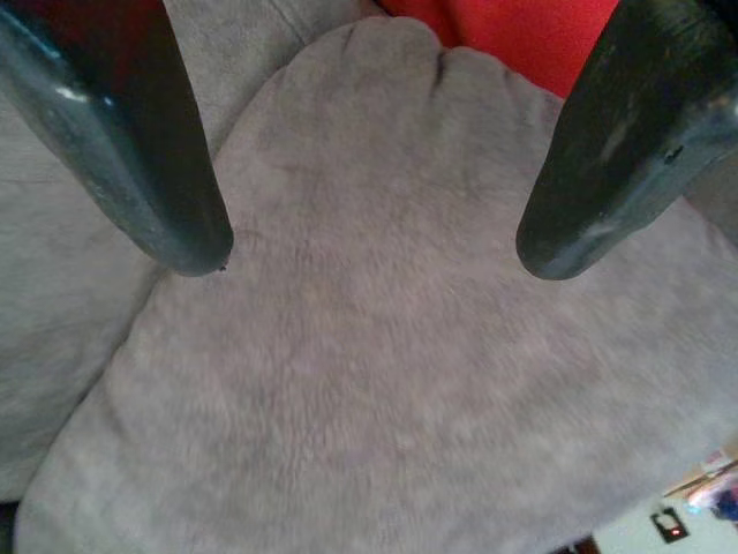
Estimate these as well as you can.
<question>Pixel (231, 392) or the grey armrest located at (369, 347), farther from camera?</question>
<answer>Pixel (231, 392)</answer>
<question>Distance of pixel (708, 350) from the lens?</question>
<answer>17.5cm</answer>
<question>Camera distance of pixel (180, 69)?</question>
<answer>7.1cm</answer>
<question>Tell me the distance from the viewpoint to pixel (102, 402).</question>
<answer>27.1cm</answer>
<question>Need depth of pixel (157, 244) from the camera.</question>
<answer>7.9cm</answer>
